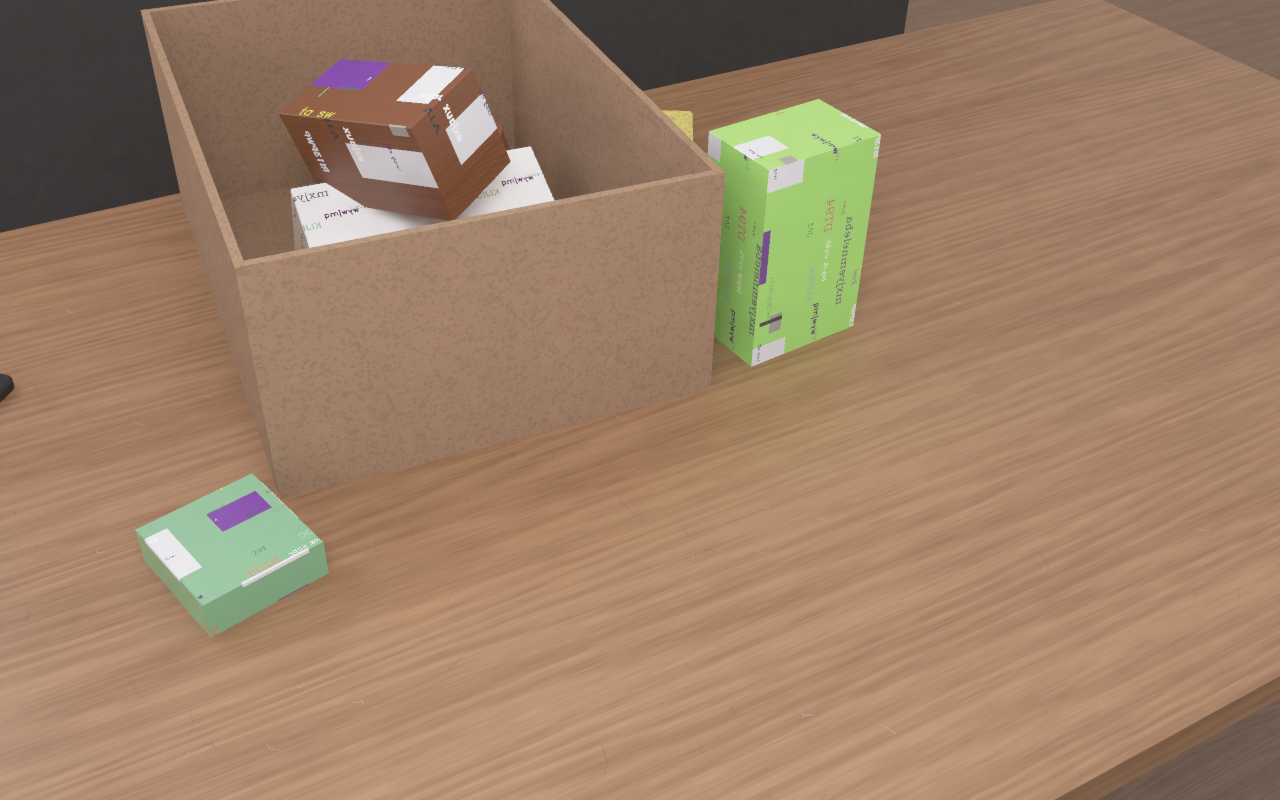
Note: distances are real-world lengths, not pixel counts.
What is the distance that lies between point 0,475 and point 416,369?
278 mm

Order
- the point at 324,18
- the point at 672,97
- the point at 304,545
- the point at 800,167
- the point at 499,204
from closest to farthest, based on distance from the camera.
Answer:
1. the point at 304,545
2. the point at 800,167
3. the point at 499,204
4. the point at 324,18
5. the point at 672,97

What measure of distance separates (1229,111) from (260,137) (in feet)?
3.041

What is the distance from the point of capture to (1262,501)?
2.749ft

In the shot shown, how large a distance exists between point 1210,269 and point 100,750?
88.3 cm

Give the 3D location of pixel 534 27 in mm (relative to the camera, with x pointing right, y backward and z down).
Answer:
(-86, -1069, -304)

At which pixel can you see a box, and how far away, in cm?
(791,227), 88.6 cm

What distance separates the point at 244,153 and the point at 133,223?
10.7cm

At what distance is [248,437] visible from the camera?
0.867 metres

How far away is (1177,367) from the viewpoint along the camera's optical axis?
952 millimetres

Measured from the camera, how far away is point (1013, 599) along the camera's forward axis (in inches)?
30.11

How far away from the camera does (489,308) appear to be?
80.1 centimetres

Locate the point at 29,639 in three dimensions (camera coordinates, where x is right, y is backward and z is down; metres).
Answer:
(-0.338, -0.725, 0.133)

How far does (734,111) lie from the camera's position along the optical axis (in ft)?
4.182

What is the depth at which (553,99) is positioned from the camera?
3.501ft

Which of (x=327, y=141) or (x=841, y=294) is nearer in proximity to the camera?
(x=327, y=141)

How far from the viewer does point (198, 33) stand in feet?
3.365

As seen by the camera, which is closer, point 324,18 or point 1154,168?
point 324,18
